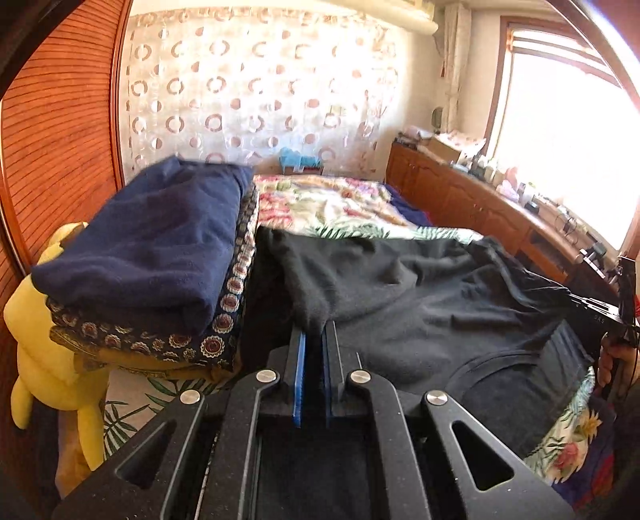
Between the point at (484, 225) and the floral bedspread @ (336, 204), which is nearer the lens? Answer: floral bedspread @ (336, 204)
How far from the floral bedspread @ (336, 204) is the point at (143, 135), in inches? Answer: 60.2
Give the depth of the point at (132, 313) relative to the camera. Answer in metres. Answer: 0.121
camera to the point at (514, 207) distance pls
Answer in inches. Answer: 39.6
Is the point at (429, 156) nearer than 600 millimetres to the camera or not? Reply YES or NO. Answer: NO
